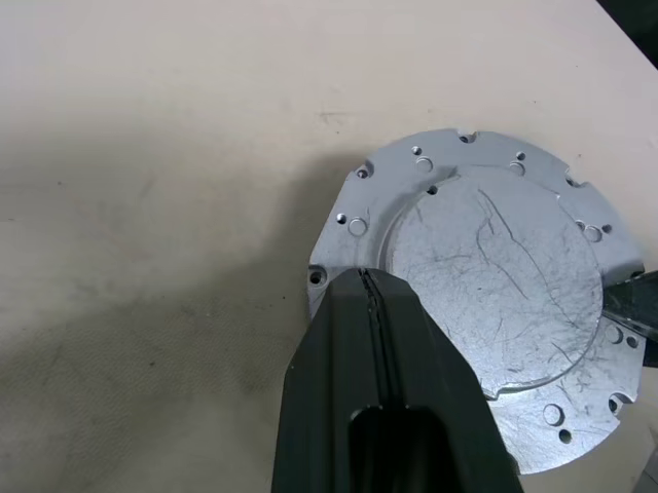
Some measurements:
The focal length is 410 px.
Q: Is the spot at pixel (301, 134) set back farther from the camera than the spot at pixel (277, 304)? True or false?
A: true
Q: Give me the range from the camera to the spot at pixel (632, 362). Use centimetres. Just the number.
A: 10.8
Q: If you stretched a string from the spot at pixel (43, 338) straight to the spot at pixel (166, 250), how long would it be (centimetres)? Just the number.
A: 3.6
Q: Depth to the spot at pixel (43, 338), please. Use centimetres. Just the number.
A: 9.5
